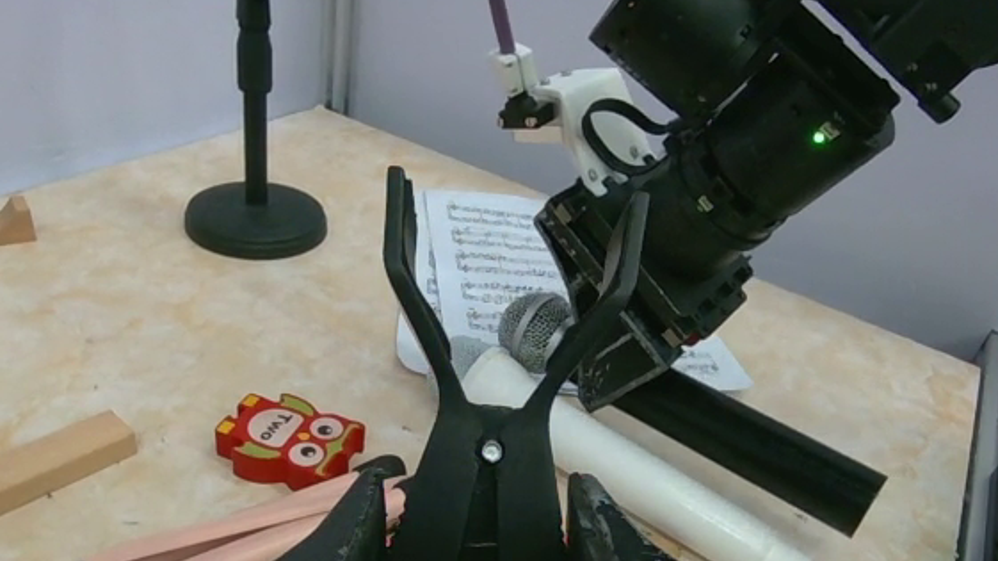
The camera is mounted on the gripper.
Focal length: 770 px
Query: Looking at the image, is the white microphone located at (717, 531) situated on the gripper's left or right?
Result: Right.
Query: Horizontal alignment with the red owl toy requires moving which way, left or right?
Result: Left.
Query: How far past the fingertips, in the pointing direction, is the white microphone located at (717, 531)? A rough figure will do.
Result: Around 118 millimetres.
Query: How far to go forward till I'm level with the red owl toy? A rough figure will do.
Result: Around 158 millimetres.
